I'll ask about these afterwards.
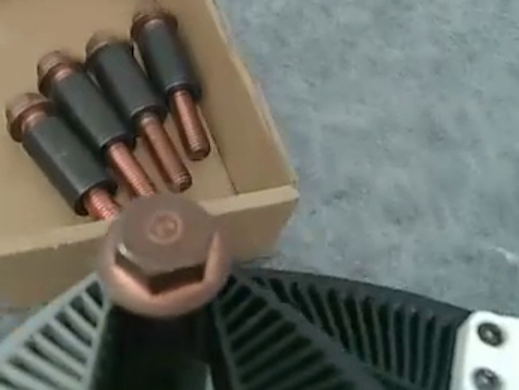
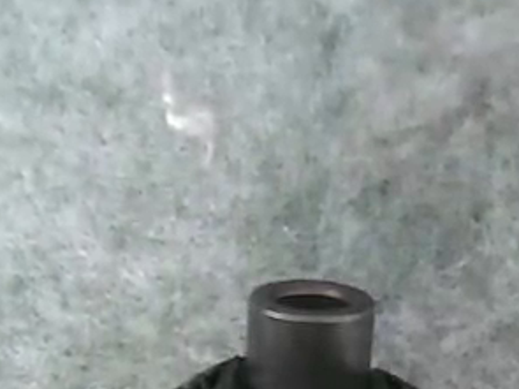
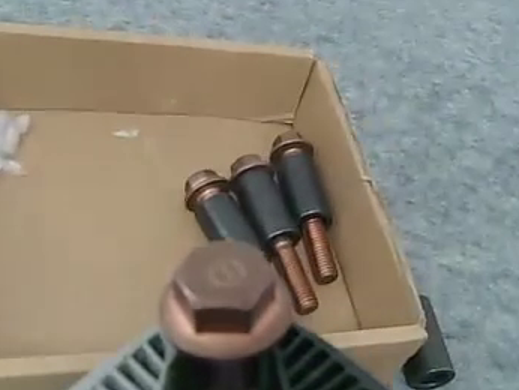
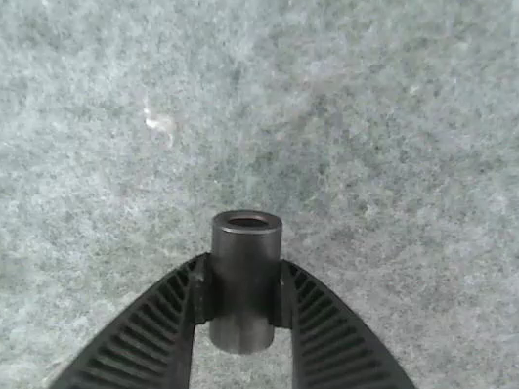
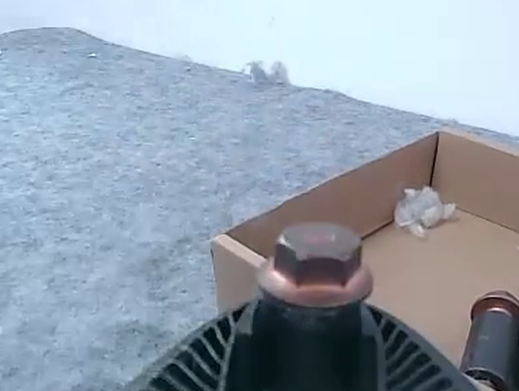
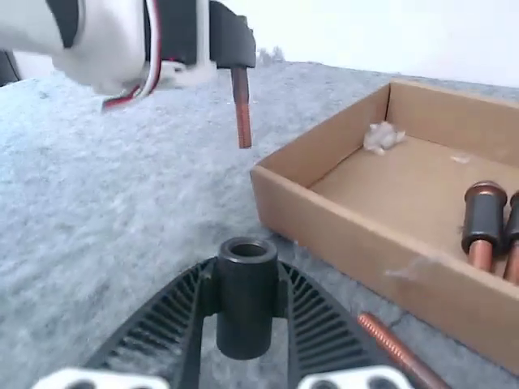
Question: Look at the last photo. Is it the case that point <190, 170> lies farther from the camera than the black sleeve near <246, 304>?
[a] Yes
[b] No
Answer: [a] Yes

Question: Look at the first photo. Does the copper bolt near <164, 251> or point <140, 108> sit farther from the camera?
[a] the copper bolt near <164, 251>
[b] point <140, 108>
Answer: [b] point <140, 108>

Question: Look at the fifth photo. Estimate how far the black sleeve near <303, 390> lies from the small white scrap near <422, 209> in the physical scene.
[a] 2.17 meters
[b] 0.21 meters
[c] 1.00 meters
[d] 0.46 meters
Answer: [b] 0.21 meters

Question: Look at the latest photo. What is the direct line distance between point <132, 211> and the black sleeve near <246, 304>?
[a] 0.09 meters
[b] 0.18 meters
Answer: [b] 0.18 meters

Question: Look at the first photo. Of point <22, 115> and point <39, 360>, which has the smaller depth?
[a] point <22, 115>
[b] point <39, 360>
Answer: [b] point <39, 360>

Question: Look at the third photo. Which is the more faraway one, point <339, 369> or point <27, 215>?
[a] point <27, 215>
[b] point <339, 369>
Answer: [a] point <27, 215>

